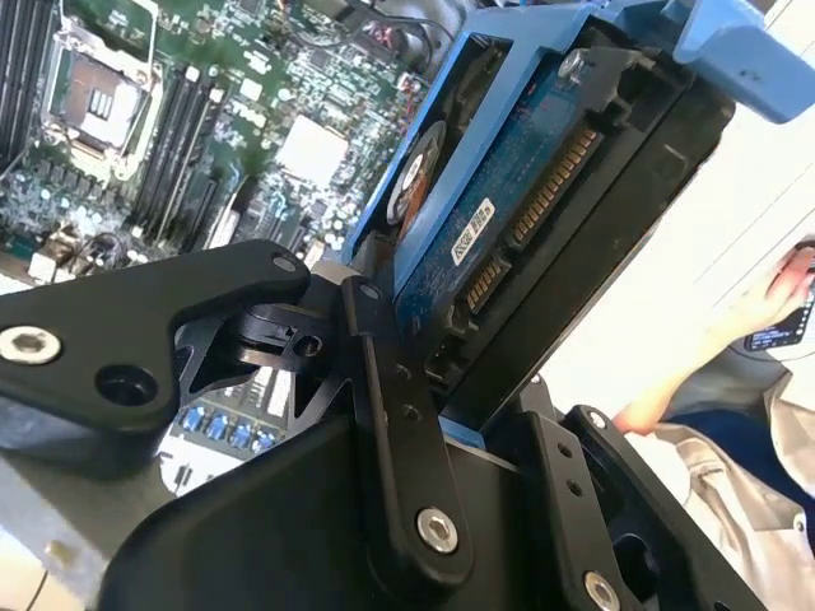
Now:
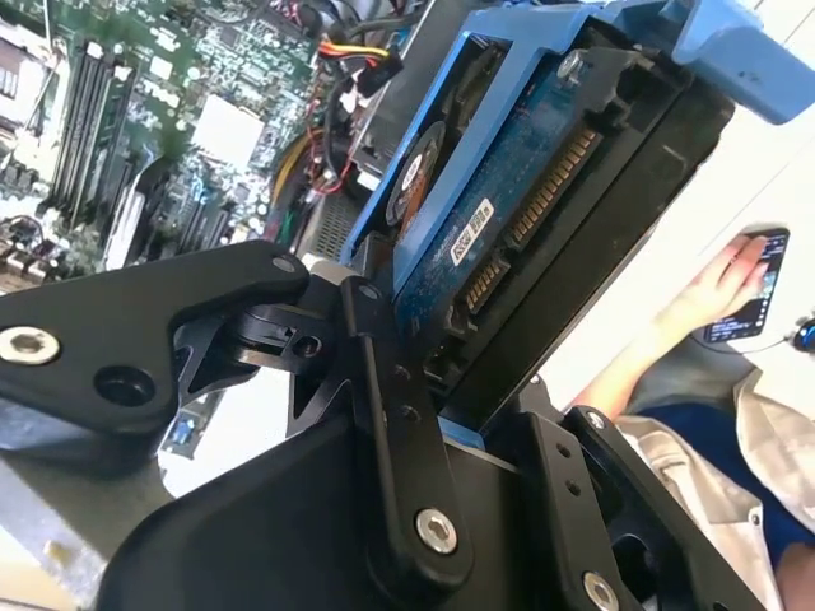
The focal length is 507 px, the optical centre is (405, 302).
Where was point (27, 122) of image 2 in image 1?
[117, 143]
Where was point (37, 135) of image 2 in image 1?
[125, 154]
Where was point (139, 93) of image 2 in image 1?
[227, 113]
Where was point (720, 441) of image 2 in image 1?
[755, 447]
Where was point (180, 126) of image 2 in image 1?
[265, 145]
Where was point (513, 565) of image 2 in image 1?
on the gripper
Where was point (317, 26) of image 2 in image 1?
[404, 48]
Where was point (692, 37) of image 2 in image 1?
on the gripper
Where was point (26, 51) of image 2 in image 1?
[123, 75]
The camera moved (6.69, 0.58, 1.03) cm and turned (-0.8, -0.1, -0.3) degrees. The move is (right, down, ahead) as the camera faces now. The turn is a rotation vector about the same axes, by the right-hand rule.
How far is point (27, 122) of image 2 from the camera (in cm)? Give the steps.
In image 1: (117, 143)
Lens distortion: small
Without the rotation = (117, 143) rotated by (0.8, 0.1, 0.3) degrees = (118, 134)
Parallax in x = 118 − 27 = 91 px
Pixels from centre = 118 − 405 = -287 px
Depth = (focal length × move right − pixels from centre × move ahead) / parallax = (507 × 6.69 − (-287) × 1.03) / 91 = (3391.83 − (-295.61)) / 91 = 3687.44 / 91 = 40.5 cm
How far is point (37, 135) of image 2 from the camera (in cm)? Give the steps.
In image 1: (125, 154)
Lens distortion: small
Without the rotation = (125, 154) rotated by (0.8, 0.1, 0.3) degrees = (126, 145)
Parallax in x = 126 − 37 = 89 px
Pixels from centre = 126 − 405 = -279 px
Depth = (focal length × move right − pixels from centre × move ahead) / parallax = (507 × 6.69 − (-279) × 1.03) / 89 = (3391.83 − (-287.37)) / 89 = 3679.2 / 89 = 41.3 cm
